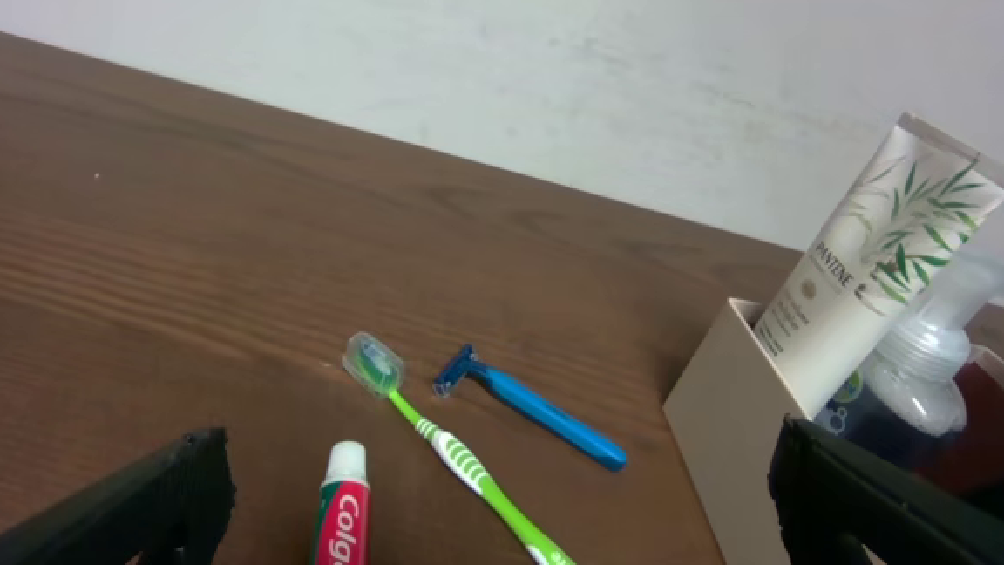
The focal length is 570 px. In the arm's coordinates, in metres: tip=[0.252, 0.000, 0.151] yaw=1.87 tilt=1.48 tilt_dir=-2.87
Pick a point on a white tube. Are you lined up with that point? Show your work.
White tube: at (879, 269)
Where the gripper would land if lowered vertically: below the image
Offset right in the image ≈ 0.180 m
Offset up in the image ≈ 0.142 m
Image right, in the arm's axes = (cos(yaw), sin(yaw)) = (cos(1.87), sin(1.87)) = (-0.295, 0.956)
Image up, in the arm's axes = (-sin(yaw), cos(yaw)) = (-0.956, -0.295)
Move = offset right × image right + offset up × image up = 0.180 × (-0.295, 0.956) + 0.142 × (-0.956, -0.295) = (-0.189, 0.130) m
Goal = tip + move = (0.252, 0.000) + (-0.189, 0.130) = (0.063, 0.130) m
Length of the move = √((-0.189)² + 0.130²) = 0.229 m
Lined up (within 0.02 m)? 0.229 ≥ 0.02, so no
